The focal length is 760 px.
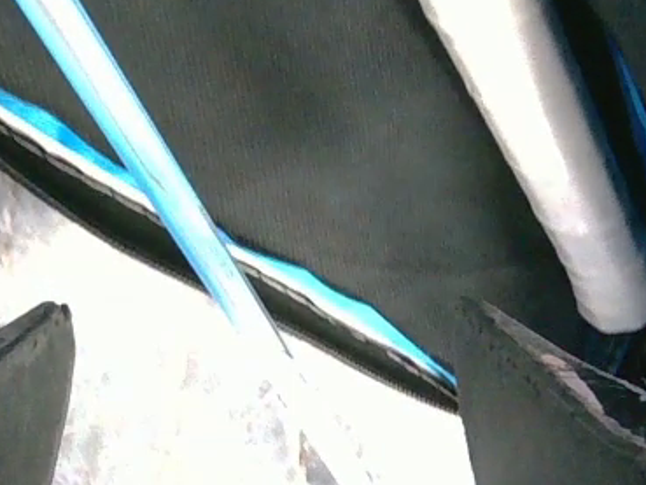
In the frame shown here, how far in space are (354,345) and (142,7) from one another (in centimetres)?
11.4

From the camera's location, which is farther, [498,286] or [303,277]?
[498,286]

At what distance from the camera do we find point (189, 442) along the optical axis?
0.690 ft

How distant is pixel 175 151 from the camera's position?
0.576ft

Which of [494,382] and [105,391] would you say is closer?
[494,382]

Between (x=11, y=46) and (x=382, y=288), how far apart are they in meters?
0.123

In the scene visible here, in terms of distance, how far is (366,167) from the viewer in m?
0.206

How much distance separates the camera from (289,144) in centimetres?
19.0

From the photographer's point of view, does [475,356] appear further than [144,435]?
No

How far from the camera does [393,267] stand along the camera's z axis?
22.4 centimetres

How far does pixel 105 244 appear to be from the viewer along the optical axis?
17.5 centimetres

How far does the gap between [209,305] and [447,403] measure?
0.092 m

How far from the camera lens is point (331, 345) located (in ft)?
0.688

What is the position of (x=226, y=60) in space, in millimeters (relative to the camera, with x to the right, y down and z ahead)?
(-22, -42, 173)

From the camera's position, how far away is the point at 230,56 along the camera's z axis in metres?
0.173

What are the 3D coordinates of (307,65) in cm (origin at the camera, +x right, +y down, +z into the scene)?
(-0.4, -4.3, 18.5)

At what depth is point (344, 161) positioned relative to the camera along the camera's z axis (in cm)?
20.1

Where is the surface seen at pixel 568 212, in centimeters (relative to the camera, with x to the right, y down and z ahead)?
(6.5, -0.8, 20.7)

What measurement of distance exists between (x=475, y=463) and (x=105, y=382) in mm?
99

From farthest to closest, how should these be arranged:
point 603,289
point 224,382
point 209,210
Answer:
point 603,289
point 224,382
point 209,210

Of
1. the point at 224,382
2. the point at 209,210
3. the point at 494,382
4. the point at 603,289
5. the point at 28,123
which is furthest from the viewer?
the point at 603,289

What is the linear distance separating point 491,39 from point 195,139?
70 millimetres

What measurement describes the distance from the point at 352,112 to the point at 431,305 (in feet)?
0.236
